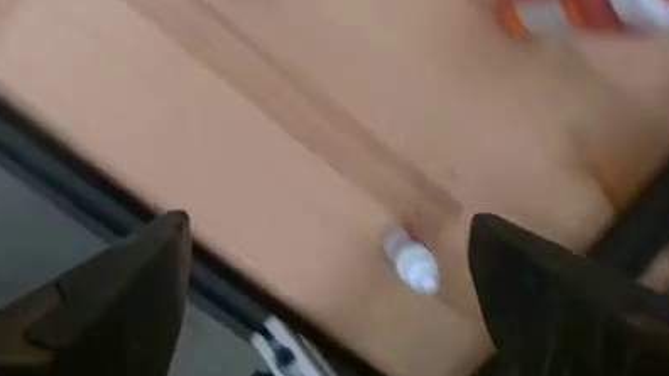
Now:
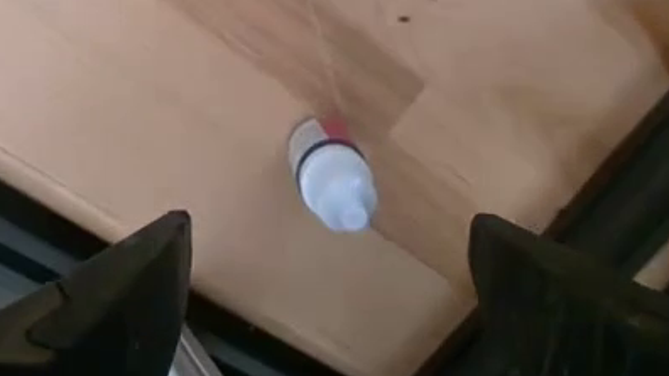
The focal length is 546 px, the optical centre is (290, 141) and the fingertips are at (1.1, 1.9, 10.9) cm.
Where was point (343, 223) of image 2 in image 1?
[425, 291]
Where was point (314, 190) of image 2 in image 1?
[405, 270]
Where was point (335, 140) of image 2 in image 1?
[414, 239]
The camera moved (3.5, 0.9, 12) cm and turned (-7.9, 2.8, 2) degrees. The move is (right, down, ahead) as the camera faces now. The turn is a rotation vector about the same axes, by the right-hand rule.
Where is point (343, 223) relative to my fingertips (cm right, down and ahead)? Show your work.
Match in image 1: (425, 291)
Lens distortion: small
With the camera's turn undone = (425, 291) rotated by (7.9, -2.8, -2) degrees = (397, 207)
Disparity in x = 397 - 343 = 54 px
Pixels from centre = 397 - 290 = 107 px
Depth = (focal length · move right - pixels from centre · move ahead) / disparity = (546 · 3.5 - 107 · 12) / 54 = (1911 - 1284) / 54 = 627 / 54 = 11.6 cm
Right of the camera = (x - centre x) · depth / focal length = (343 - 290) · 11.6 / 546 = 1.1 cm
Down from the camera = (y - centre y) · depth / focal length = (223 - 141) · 11.6 / 546 = 1.7 cm
Offset = (right, down, depth) - fingertips = (1.1, 1.7, 11.6) - (1.1, 1.9, 10.9) = (0.0, -0.2, 0.7) cm
If I closed now, would that point be between the fingertips? maybe
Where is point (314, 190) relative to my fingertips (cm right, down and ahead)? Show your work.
Match in image 1: (405, 270)
Lens distortion: small
With the camera's turn undone = (405, 270) rotated by (7.9, -2.8, -2) degrees = (378, 188)
Disparity in x = 378 - 314 = 64 px
Pixels from centre = 378 - 290 = 88 px
Depth = (focal length · move right - pixels from centre · move ahead) / disparity = (546 · 3.5 - 88 · 12) / 64 = (1911 - 1056) / 64 = 855 / 64 = 13.4 cm
Right of the camera = (x - centre x) · depth / focal length = (314 - 290) · 13.4 / 546 = 0.6 cm
Down from the camera = (y - centre y) · depth / focal length = (190 - 141) · 13.4 / 546 = 1.2 cm
Offset = (right, down, depth) - fingertips = (0.6, 1.2, 13.4) - (1.1, 1.9, 10.9) = (-0.5, -0.7, 2.5) cm
If I closed now, would that point be between the fingertips? no
